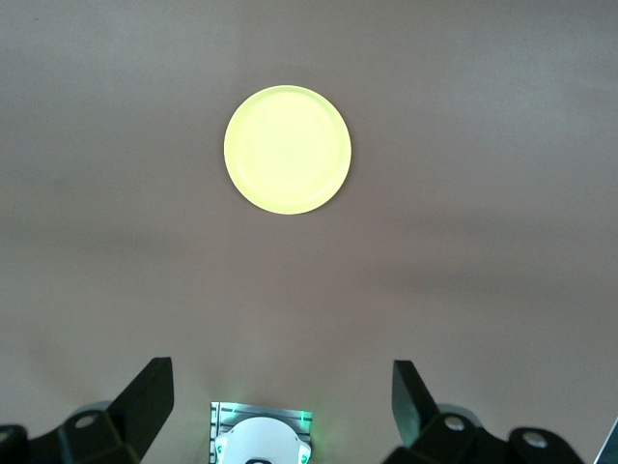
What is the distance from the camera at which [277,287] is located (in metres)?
0.637

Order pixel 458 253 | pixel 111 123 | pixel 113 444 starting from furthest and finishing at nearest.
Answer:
pixel 458 253 → pixel 111 123 → pixel 113 444

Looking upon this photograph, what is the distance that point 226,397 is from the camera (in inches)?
28.08

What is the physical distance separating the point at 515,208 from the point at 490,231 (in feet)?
0.169

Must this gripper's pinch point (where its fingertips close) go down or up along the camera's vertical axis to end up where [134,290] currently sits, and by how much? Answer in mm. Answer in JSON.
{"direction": "down", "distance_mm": 39}

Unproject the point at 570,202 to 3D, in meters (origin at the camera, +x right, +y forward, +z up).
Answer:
(0.406, 0.581, 0.049)

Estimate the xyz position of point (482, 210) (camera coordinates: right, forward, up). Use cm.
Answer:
(27.0, 58.8, 3.7)

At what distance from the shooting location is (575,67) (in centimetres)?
52.1

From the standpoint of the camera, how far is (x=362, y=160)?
0.567 m

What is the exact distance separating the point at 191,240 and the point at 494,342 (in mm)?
557

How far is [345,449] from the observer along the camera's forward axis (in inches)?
29.53

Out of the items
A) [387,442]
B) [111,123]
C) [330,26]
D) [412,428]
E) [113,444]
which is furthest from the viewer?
[387,442]

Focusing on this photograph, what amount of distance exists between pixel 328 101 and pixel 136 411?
49.6 cm

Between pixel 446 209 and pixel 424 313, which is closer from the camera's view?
pixel 446 209

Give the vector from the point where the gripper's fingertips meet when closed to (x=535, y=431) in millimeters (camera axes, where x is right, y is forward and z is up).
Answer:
(70, -66, 7)

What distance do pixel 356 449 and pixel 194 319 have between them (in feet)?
1.379

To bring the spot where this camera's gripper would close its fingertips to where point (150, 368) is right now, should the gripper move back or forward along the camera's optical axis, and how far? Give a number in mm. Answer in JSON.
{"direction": "back", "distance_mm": 27}

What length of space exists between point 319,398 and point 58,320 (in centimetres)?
49.7

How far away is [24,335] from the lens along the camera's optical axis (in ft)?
2.217

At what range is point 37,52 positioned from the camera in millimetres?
526

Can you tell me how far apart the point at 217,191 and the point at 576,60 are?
1.811ft

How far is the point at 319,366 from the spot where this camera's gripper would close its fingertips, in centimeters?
55.5

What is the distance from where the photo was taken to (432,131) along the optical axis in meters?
0.552

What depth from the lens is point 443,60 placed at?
1.708 feet

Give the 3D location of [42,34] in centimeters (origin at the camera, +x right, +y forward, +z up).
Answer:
(-37.6, 51.9, 27.9)

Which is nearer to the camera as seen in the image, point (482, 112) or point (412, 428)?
point (412, 428)

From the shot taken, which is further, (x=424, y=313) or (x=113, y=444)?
(x=424, y=313)
